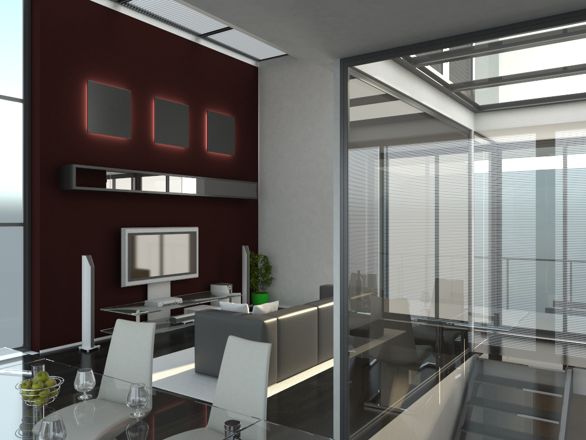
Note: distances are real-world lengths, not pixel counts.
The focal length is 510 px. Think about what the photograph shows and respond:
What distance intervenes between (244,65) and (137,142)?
2939 millimetres

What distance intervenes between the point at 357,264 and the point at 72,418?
1899 millimetres

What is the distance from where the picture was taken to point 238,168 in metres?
9.17

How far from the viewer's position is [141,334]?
3.17 meters

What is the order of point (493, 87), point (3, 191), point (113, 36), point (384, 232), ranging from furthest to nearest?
point (113, 36)
point (3, 191)
point (384, 232)
point (493, 87)

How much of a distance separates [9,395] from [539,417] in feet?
9.07

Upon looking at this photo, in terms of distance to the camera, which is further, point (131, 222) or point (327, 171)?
point (327, 171)

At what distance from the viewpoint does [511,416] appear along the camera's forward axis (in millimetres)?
2839

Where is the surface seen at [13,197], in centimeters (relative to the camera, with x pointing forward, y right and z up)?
(608, -335, 26)

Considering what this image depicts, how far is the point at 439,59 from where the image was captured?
3.07 m

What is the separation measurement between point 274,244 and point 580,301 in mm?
7019

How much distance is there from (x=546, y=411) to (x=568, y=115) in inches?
62.4

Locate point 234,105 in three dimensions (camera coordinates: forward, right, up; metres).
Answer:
(9.08, -1.04, 2.05)

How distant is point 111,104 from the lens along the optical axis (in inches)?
272

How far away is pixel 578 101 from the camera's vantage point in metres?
2.65

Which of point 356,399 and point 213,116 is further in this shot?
point 213,116

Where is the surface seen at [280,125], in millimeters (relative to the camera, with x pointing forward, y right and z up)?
(9336, -226, 1742)

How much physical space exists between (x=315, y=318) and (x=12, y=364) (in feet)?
10.3

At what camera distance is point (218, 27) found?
7927 millimetres

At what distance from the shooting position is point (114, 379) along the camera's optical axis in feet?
9.07

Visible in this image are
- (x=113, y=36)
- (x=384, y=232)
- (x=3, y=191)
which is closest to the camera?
(x=384, y=232)

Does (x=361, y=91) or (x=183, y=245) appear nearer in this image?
(x=361, y=91)

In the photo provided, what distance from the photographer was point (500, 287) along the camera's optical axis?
2.87 metres
